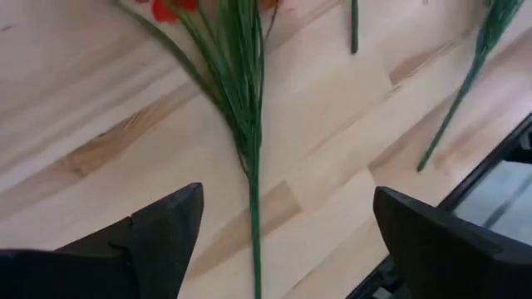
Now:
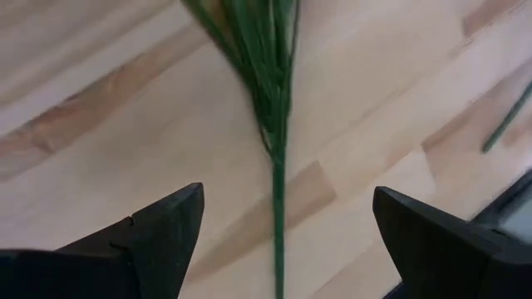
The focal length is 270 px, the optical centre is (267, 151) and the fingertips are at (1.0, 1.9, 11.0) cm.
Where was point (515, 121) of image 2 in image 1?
[440, 146]
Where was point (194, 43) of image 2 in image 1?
[190, 95]
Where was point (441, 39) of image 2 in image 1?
[375, 87]
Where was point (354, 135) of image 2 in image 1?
[313, 159]
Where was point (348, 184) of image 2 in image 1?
[311, 198]
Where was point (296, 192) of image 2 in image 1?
[269, 205]
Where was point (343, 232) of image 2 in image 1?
[309, 239]
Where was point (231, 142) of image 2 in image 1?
[217, 167]
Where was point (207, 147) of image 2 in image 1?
[199, 171]
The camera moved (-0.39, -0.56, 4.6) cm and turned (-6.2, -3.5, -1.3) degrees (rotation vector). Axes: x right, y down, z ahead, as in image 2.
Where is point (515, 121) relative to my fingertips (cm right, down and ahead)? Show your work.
In image 1: (440, 146)
Lens distortion: small
With the camera's turn undone = (440, 146) rotated by (6.2, 3.5, 1.3) degrees = (466, 120)
Parallax in x = 466 - 515 = -49 px
Pixels from centre = 466 - 267 = 199 px
Depth = (focal length × move right - pixels from centre × move ahead) / parallax = (270 × (-0.39) - 199 × 4.6) / (-49) = (-105.3 - 915.4) / (-49) = -1020.7 / (-49) = 20.8 cm
Right of the camera ≈ 19.4 cm
Down from the camera ≈ -2.4 cm
From the fingertips = (right, down, depth) - fingertips = (19.4, -2.4, 20.8) - (1.0, 1.9, 11.0) = (18.4, -4.3, 9.8) cm
If I closed now, would that point be between the fingertips? no
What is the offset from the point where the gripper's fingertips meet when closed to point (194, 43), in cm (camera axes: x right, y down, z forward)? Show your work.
In image 1: (190, 95)
Lens distortion: small
With the camera's turn undone = (190, 95) rotated by (6.2, 3.5, 1.3) degrees = (207, 63)
Parallax in y = 63 - 43 = 20 px
Pixels from centre = 63 - 151 = -88 px
Depth = (focal length × move down - pixels from centre × move ahead) / parallax = (270 × (-0.56) - (-88) × 4.6) / 20 = (-151.2 - (-404.8)) / 20 = 253.6 / 20 = 12.7 cm
Right of the camera = (x - centre x) × depth / focal length = (194 - 267) × 12.7 / 270 = -3.4 cm
Down from the camera = (y - centre y) × depth / focal length = (43 - 151) × 12.7 / 270 = -5.1 cm
From the fingertips = (right, down, depth) - fingertips = (-3.4, -5.1, 12.7) - (1.0, 1.9, 11.0) = (-4.4, -7.0, 1.7) cm
If I closed now, would that point be between the fingertips? no
